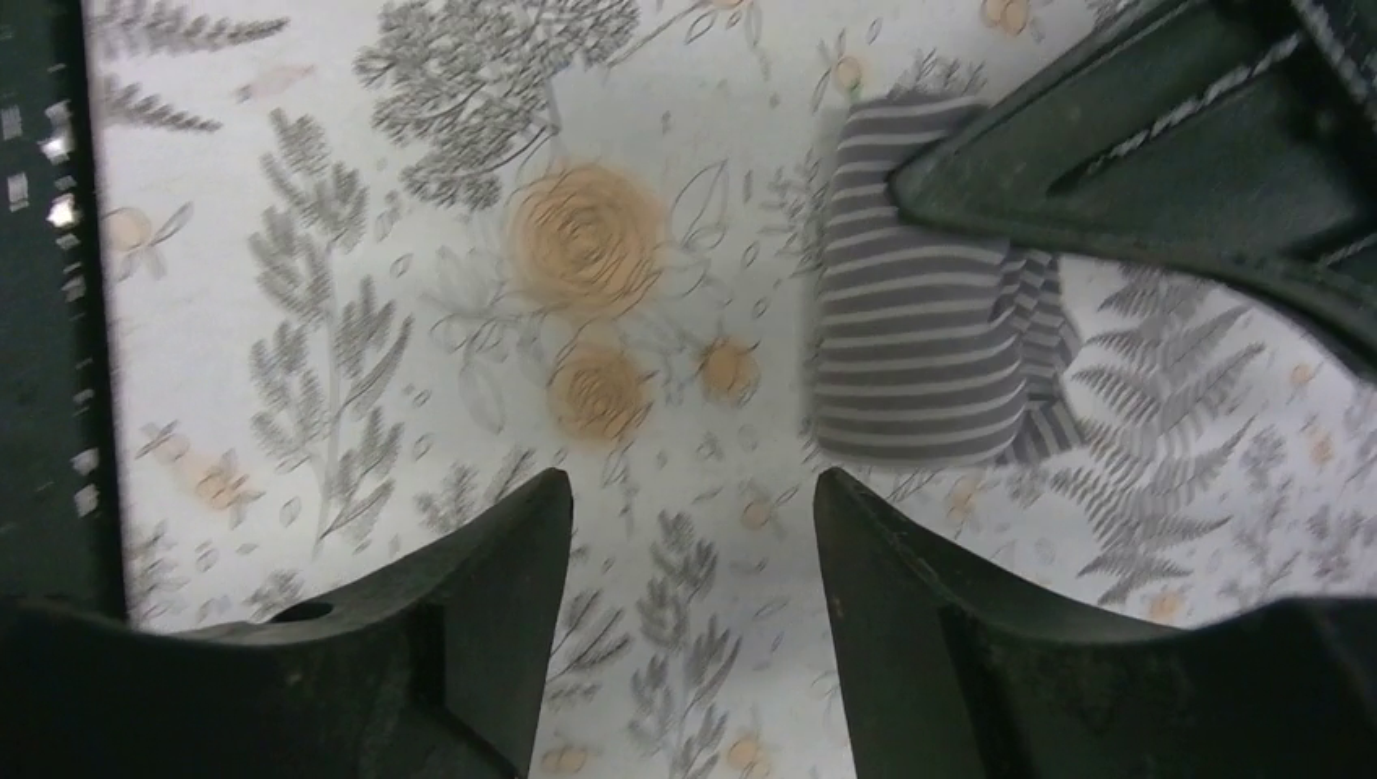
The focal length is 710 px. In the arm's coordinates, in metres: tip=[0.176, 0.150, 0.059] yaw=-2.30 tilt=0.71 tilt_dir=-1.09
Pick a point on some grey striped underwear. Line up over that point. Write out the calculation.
Grey striped underwear: pixel (949, 340)
Going straight down, the gripper lands at: (635, 418)
Gap right in the picture ≈ 0.073 m
Gap up in the picture ≈ 0.025 m
Picture right, in the arm's axes = (cos(yaw), sin(yaw)) = (cos(-2.30), sin(-2.30)) = (-0.666, -0.746)
Picture up, in the arm's axes = (-sin(yaw), cos(yaw)) = (0.746, -0.666)
Move = gap right · picture right + gap up · picture up = 0.073 · (-0.666, -0.746) + 0.025 · (0.746, -0.666) = (-0.030, -0.071) m
Target = tip + move = (0.176, 0.150) + (-0.030, -0.071) = (0.146, 0.079) m
Distance to move = √((-0.030)² + (-0.071)²) = 0.077 m
Lined up already (within 0.02 m)? 0.077 ≥ 0.02, so no
